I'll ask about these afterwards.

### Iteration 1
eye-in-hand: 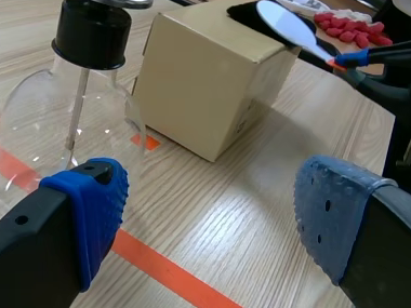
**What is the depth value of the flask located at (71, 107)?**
Around 23.0 centimetres.

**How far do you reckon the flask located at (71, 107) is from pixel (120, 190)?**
Around 11.7 centimetres.


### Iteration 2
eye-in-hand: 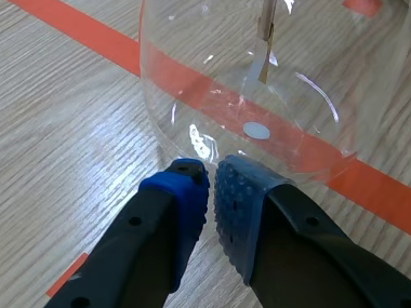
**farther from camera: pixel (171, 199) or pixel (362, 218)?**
Pixel (362, 218).

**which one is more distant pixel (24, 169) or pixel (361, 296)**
Pixel (24, 169).

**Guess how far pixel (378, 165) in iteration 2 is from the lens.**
Around 18.1 centimetres.

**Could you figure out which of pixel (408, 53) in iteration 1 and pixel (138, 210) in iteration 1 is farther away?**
Pixel (408, 53) in iteration 1.

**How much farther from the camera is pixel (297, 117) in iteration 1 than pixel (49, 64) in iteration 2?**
30.7 centimetres.

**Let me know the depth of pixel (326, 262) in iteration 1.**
Around 12.4 centimetres.

